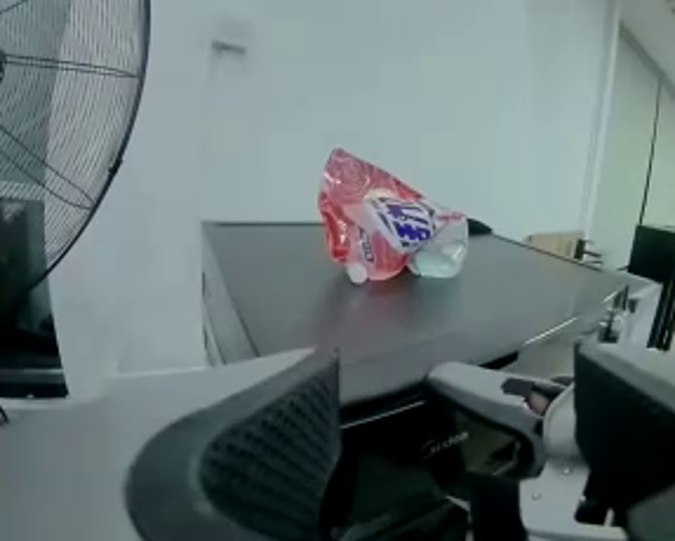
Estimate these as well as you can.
The point at x=575, y=328 or the point at x=525, y=255, farther from camera? Tell me briefly.
Answer:
The point at x=525, y=255, I'd say.
camera to the point at x=544, y=130 distance pls
Answer in a sentence.
Answer:
That's 139.6 cm.
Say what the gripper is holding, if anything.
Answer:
Nothing
what's the gap in depth from the pouch near x=386, y=219 to the point at x=455, y=201
Answer in a sentence.
Answer:
The point at x=455, y=201 is 80.7 cm farther back.
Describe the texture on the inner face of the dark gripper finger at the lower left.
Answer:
It has a grid of small raised bumps.
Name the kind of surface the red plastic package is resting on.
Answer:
A dark grey tabletop
Is the point at x=640, y=165 nearer the camera than the point at x=234, y=349, or is it the reverse? Tell me briefly.
Answer:
The point at x=234, y=349, it seems.
